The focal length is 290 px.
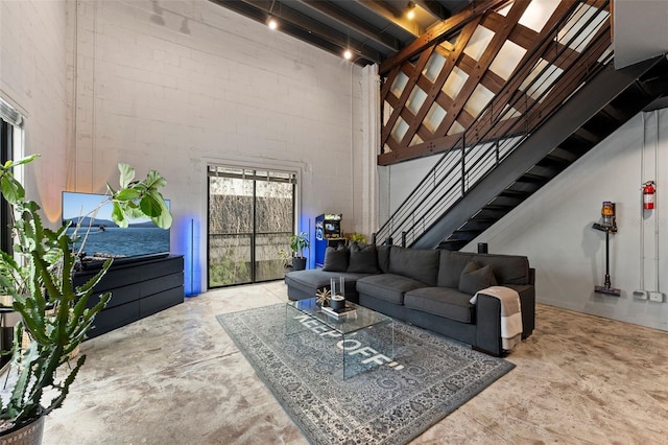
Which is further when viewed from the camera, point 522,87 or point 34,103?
point 522,87

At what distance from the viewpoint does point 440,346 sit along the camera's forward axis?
2965 millimetres

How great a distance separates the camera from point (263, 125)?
5.84 metres

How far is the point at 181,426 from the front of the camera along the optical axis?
73.6 inches

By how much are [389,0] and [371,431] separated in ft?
20.7

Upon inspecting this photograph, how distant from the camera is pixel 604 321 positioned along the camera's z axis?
12.2 ft

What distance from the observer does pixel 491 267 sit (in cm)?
330

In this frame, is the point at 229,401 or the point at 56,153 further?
the point at 56,153

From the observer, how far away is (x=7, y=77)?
248 cm

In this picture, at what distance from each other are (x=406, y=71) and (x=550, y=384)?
624 centimetres

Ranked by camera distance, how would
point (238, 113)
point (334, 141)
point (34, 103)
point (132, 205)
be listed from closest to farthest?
1. point (132, 205)
2. point (34, 103)
3. point (238, 113)
4. point (334, 141)

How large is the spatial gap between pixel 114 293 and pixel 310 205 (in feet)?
12.5

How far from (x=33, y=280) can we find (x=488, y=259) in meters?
3.91

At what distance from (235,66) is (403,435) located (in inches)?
242

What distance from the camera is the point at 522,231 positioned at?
4.66 meters

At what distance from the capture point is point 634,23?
219cm

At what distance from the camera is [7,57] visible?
2.46 m

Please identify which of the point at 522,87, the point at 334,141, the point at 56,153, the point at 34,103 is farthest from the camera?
the point at 334,141

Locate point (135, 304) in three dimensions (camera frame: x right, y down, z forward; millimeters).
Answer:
(-2575, 1061, 3760)

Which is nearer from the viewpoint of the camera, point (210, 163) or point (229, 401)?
point (229, 401)

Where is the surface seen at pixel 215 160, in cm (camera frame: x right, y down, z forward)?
(-219, -115, 536)

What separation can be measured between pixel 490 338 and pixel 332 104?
5.79m

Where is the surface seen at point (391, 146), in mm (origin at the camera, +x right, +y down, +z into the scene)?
(1362, -1780, 6828)
